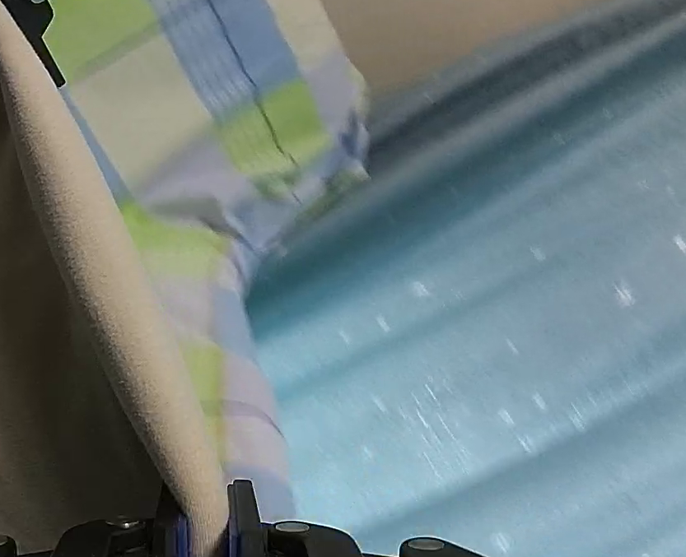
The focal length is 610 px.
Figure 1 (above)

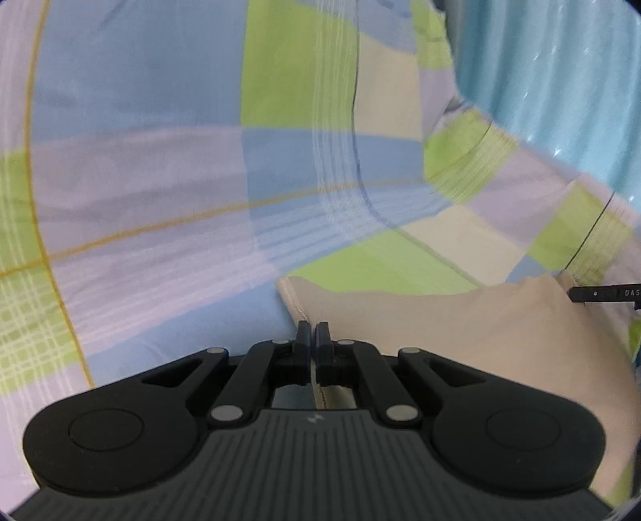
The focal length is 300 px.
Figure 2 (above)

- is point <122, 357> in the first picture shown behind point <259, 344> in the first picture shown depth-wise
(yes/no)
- no
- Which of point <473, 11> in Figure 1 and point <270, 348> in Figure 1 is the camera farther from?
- point <473, 11> in Figure 1
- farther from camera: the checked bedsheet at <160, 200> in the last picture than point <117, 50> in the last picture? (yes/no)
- yes
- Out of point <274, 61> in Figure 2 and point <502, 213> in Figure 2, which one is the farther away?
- point <502, 213> in Figure 2
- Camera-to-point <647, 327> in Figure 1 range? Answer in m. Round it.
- roughly 0.69m
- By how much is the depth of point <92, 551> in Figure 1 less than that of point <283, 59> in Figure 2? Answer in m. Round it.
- 0.16m
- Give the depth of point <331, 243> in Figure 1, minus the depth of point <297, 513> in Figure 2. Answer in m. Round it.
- 0.94m
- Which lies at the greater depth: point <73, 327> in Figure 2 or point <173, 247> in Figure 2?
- point <173, 247> in Figure 2
